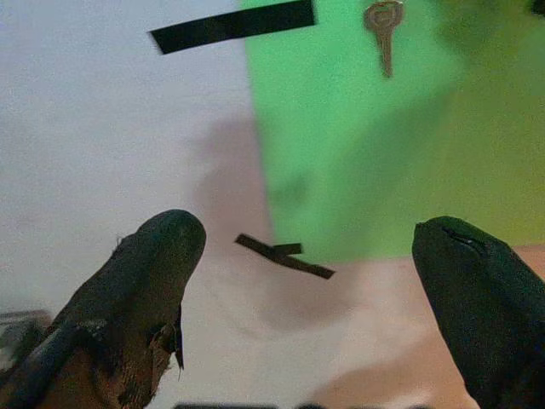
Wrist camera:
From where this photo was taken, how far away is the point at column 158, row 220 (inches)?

3.6 in

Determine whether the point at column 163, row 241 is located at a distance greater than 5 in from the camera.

no

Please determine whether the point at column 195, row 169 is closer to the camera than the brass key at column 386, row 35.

no

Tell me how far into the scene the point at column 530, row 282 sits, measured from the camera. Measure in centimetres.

6.7 cm

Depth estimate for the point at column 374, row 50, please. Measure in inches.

9.7 in

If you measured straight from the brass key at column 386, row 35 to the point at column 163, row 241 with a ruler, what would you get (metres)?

0.227 m

